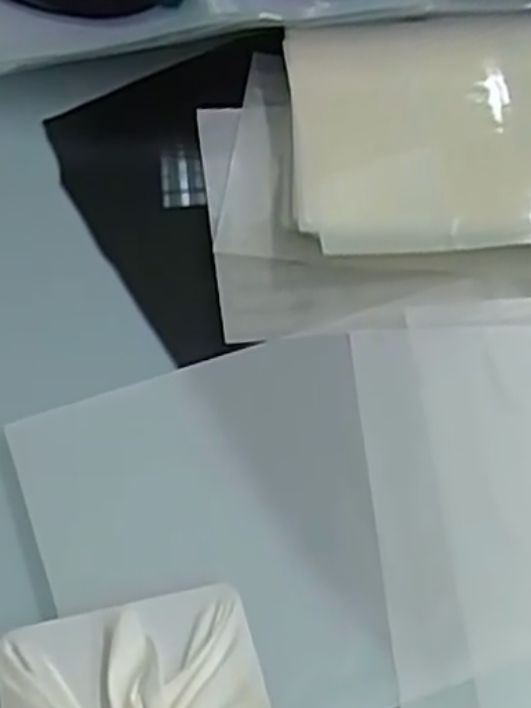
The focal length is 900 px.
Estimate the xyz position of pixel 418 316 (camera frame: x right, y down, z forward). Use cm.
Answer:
(5.2, -1.2, 32.3)

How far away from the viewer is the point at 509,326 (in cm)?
32.0

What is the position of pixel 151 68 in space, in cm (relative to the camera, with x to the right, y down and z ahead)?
(-5.2, -12.6, 40.7)

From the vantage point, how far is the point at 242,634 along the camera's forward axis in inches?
9.58

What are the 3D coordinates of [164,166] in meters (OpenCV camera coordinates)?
(-0.049, -0.089, 0.435)

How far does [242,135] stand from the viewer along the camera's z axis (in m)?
0.389

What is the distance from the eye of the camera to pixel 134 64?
1.312 feet

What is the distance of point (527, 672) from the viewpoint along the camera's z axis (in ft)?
0.802

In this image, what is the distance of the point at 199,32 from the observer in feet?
1.266

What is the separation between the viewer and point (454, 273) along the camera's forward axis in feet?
1.085

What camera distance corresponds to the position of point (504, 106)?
469 mm

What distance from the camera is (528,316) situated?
324 millimetres
